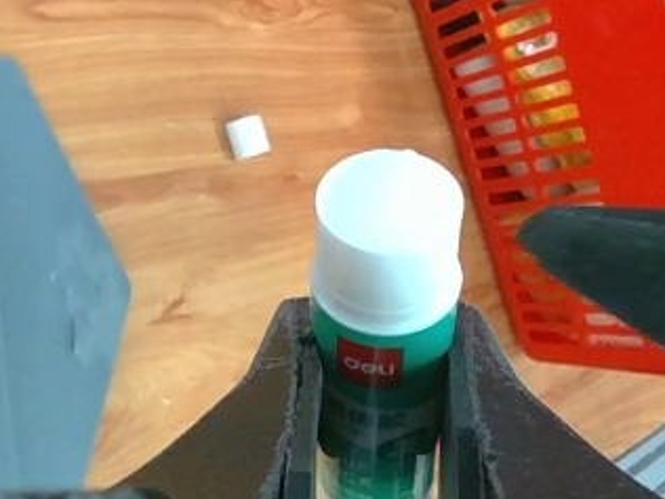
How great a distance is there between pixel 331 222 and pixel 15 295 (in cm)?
33.3

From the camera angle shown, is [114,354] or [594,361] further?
[594,361]

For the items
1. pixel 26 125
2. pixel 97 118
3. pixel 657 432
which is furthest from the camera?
pixel 657 432

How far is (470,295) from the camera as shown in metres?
0.624

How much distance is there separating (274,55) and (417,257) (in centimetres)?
44.0

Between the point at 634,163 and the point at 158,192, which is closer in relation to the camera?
the point at 158,192

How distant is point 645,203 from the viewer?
0.524 m

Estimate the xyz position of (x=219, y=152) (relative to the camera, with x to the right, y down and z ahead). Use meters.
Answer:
(-0.060, -0.053, 0.497)

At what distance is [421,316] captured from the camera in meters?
0.113

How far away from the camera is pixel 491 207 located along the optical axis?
62.1 centimetres

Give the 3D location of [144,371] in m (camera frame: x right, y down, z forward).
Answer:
(-0.090, 0.059, 0.451)

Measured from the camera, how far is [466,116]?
613 mm

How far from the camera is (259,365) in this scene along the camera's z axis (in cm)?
11.4

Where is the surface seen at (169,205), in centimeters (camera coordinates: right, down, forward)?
(-8.2, -2.3, 47.1)

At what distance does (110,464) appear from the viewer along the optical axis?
43.5cm

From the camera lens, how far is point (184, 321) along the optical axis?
1.542ft

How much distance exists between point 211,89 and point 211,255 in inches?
3.57

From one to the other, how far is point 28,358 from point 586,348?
0.356 m

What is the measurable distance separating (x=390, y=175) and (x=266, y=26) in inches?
17.27

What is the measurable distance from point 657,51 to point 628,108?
39 mm

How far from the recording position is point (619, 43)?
0.501m

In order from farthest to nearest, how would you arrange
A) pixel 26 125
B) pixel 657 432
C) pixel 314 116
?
1. pixel 657 432
2. pixel 314 116
3. pixel 26 125

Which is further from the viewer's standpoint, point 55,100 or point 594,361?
point 594,361
